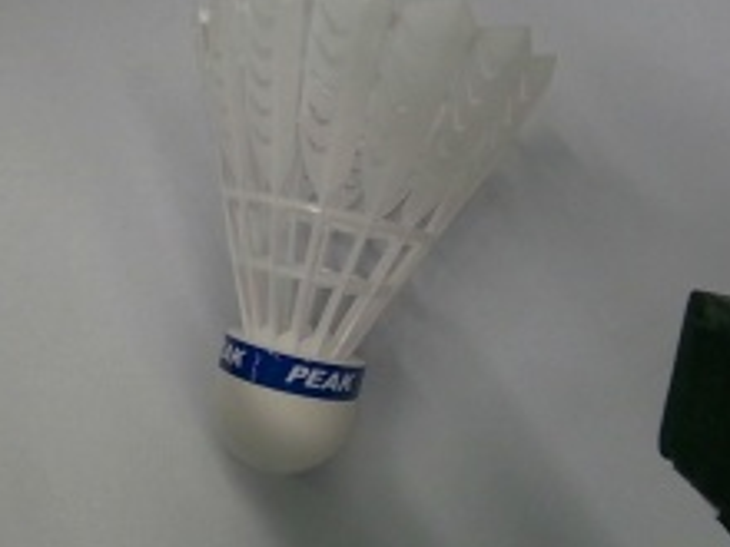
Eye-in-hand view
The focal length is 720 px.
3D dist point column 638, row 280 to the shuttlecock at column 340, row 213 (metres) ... 0.067
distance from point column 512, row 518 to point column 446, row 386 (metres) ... 0.026
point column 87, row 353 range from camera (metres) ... 0.146
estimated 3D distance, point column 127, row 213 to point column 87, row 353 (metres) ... 0.032
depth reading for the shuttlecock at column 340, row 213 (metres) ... 0.112
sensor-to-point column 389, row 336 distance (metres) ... 0.146
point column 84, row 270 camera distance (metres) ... 0.152
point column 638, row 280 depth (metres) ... 0.148
